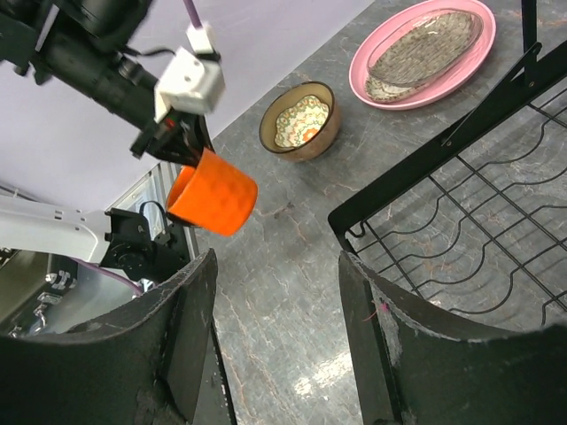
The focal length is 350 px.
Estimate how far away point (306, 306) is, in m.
0.443
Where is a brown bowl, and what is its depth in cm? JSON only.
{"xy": [323, 139], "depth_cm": 49.2}
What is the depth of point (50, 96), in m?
0.640
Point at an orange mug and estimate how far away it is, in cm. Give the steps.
Location: (213, 197)
Endpoints: (198, 225), (230, 165)
Apparent span = sqrt((230 - 198)^2 + (225 - 165)^2) = 68 px
True span: about 8.1 cm
Depth = focal length * true span / apparent span = 350 * 8.1 / 68 = 41.7 cm
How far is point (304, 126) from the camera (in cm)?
56.5
